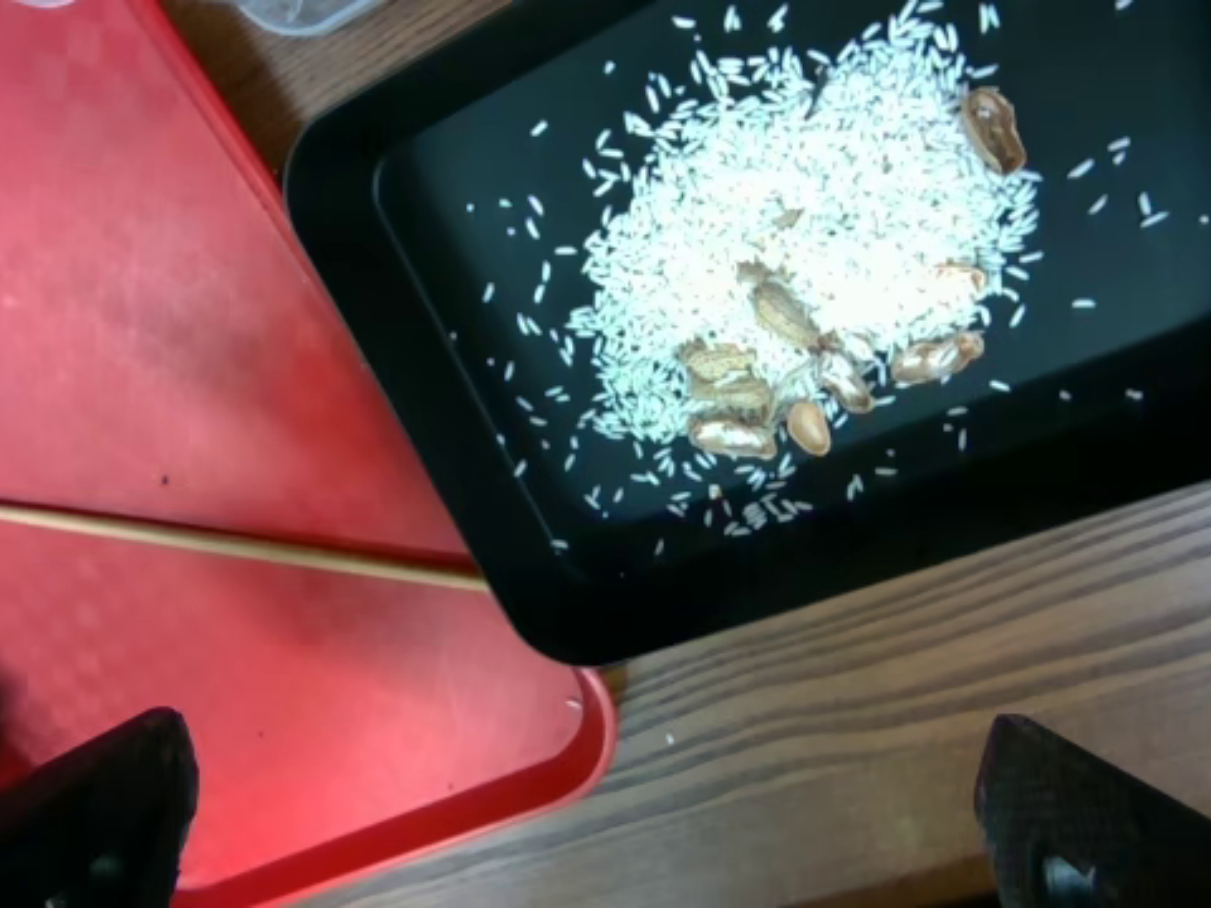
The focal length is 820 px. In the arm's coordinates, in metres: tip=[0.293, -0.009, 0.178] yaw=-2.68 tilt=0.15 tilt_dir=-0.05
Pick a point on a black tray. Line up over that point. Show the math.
Black tray: pixel (1166, 74)
Where the gripper would land: (662, 363)
Offset right in the image ~ 0.133 m
Offset up in the image ~ 0.086 m
Image right, in the arm's axes = (cos(yaw), sin(yaw)) = (cos(-2.68), sin(-2.68)) = (-0.895, -0.445)
Image up, in the arm's axes = (-sin(yaw), cos(yaw)) = (0.445, -0.895)
Move = offset right * image right + offset up * image up = 0.133 * (-0.895, -0.445) + 0.086 * (0.445, -0.895) = (-0.081, -0.136) m
Target = tip + move = (0.293, -0.009) + (-0.081, -0.136) = (0.212, -0.145) m
Distance to move = sqrt((-0.081)**2 + (-0.136)**2) = 0.158 m
Lined up before moving (within 0.02 m)? 0.158 >= 0.02, so no
